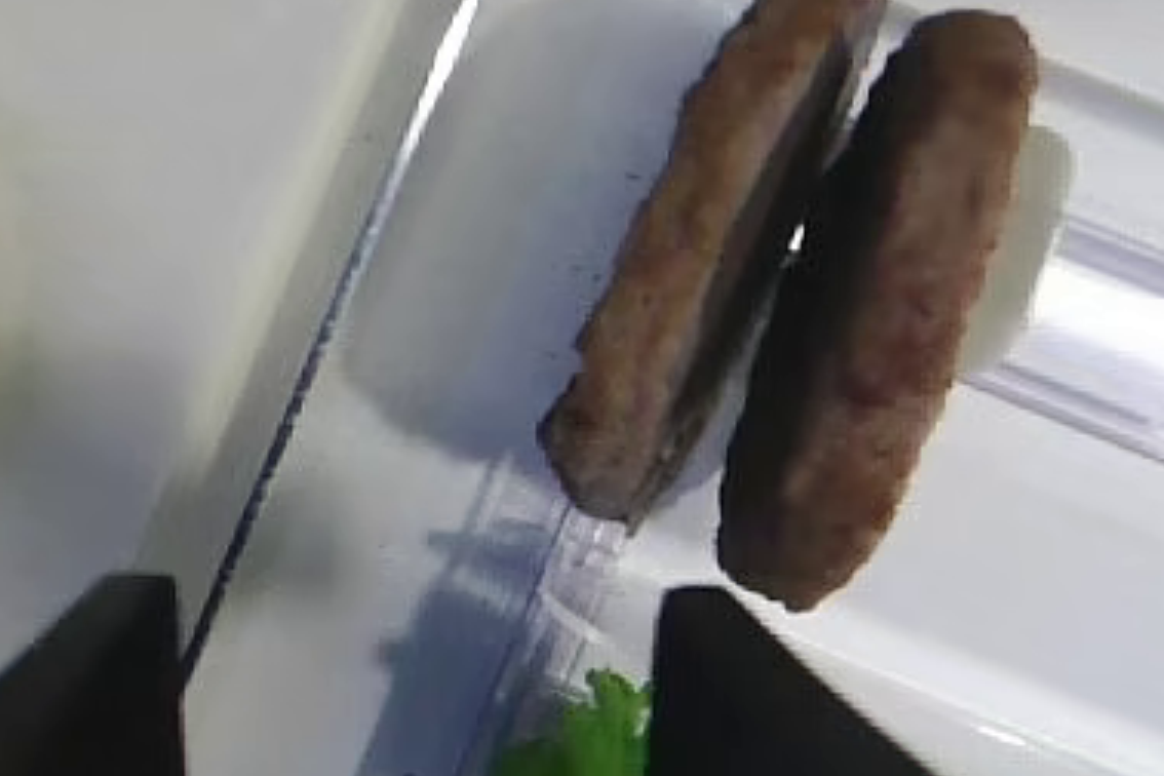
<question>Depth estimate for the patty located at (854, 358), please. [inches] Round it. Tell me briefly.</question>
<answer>About 7 in.</answer>
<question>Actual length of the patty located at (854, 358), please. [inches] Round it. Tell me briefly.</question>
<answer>3 in, roughly.</answer>
